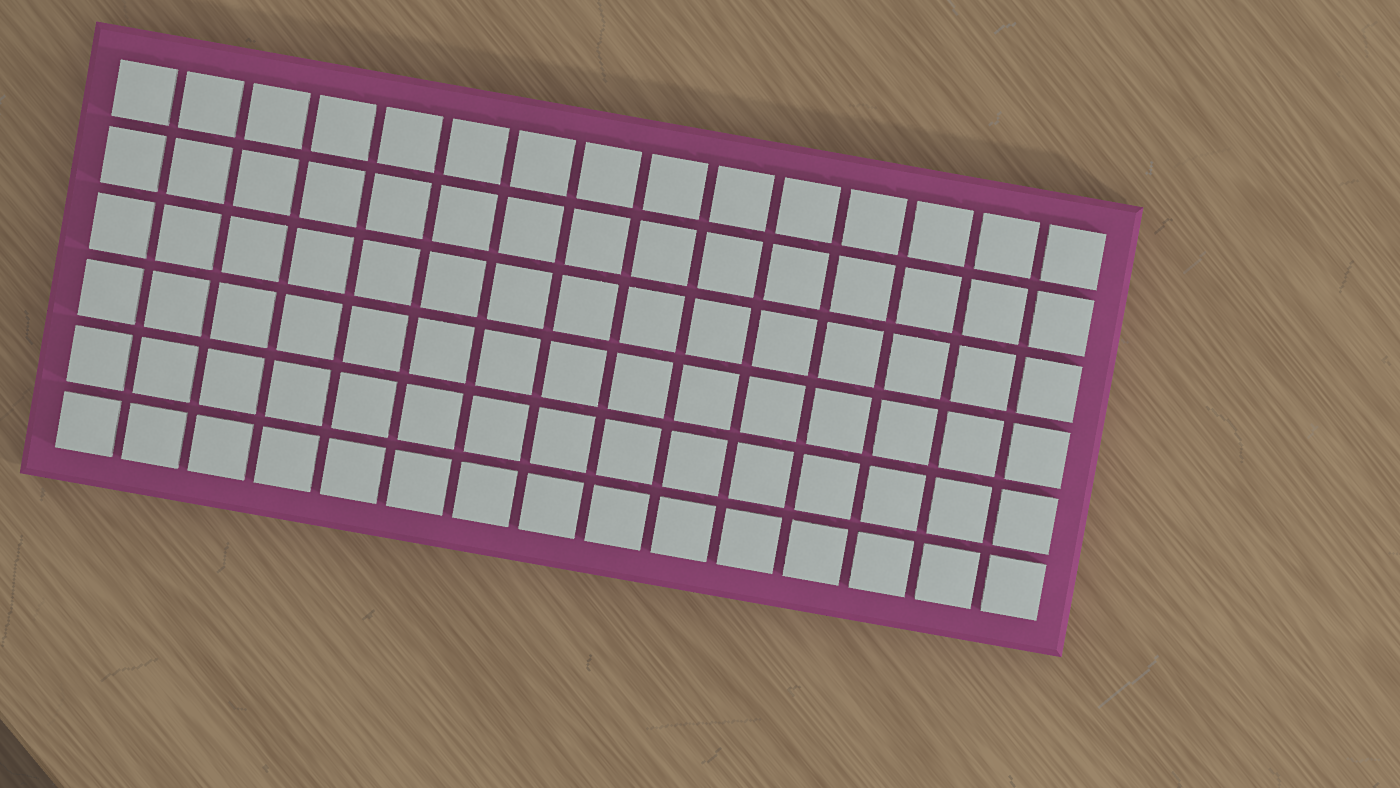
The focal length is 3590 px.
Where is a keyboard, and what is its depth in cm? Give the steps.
Position in the image: (580, 339)
Edges: (58, 247), (1101, 432)
Size in pixels = sqrt((1101 - 58)**2 + (432 - 247)**2) = 1059 px
Real size ~ 30.0 cm
Distance = focal length * real size / size in pixels = 3590 * 30.0 / 1059 = 101.7 cm
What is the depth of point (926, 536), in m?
1.020
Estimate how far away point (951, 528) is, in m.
1.017
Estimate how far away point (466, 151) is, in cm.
101.3
